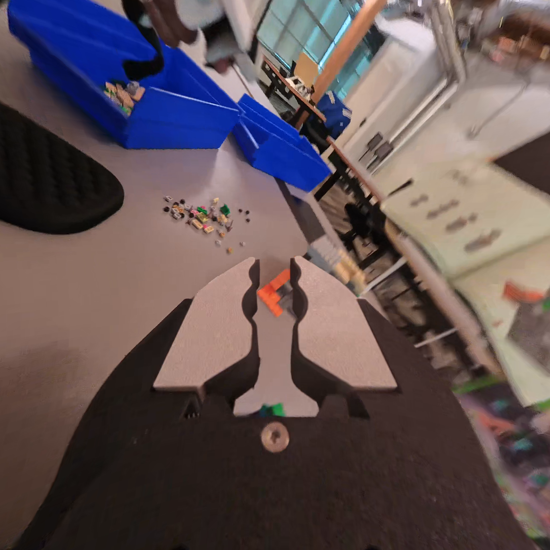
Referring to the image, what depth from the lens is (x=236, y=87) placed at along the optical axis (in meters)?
0.844

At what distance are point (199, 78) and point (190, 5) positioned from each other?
0.404 m

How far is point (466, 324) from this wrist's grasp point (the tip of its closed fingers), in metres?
0.346

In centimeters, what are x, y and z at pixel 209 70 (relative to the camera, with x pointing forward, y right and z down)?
(76.8, -21.8, -68.0)

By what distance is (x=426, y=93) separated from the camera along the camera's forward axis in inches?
174.44

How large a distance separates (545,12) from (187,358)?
4350 millimetres

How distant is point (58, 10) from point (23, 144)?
273 millimetres

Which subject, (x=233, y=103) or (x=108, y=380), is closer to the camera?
(x=108, y=380)

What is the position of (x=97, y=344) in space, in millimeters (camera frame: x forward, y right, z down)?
(190, -146, 57)

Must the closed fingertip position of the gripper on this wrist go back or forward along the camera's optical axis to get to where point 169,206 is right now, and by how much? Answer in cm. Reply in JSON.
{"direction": "forward", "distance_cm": 19.7}

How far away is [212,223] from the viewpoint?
38.1cm

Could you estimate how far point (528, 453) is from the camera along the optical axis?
0.346m

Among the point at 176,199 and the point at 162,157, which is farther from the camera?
the point at 162,157

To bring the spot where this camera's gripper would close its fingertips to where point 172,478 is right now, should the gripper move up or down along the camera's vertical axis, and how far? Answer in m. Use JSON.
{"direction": "down", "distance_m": 0.047}

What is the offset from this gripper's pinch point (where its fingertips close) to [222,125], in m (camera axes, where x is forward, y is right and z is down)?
(0.350, -0.112, -0.312)

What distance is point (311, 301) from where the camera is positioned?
3.69 inches

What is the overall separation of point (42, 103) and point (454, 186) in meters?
0.643

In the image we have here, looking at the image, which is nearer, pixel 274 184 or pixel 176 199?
pixel 176 199

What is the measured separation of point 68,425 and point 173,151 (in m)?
0.440

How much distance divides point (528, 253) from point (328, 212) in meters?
3.325

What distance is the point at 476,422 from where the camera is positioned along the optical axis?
0.387 metres

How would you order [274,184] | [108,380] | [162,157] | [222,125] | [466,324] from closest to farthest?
1. [108,380]
2. [466,324]
3. [162,157]
4. [222,125]
5. [274,184]

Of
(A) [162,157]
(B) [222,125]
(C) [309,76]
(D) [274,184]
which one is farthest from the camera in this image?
(C) [309,76]

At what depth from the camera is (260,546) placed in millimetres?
37

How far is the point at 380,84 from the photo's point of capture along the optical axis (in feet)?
15.366

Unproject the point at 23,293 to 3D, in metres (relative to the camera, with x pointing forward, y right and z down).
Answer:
(0.180, -0.196, 0.014)

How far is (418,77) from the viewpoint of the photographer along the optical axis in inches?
164.51
